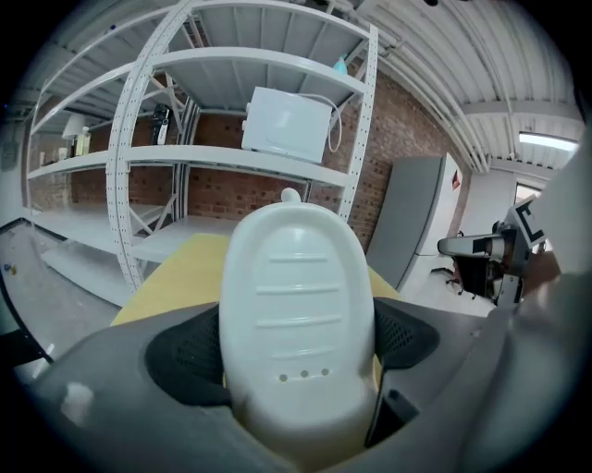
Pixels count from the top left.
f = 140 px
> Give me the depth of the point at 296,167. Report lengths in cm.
44.3 cm
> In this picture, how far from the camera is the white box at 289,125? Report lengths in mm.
408 mm
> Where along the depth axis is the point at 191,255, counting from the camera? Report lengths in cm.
31.5 cm
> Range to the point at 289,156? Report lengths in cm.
45.4 cm
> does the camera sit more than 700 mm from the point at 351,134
yes
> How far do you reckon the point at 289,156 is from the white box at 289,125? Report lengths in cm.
11.1 cm
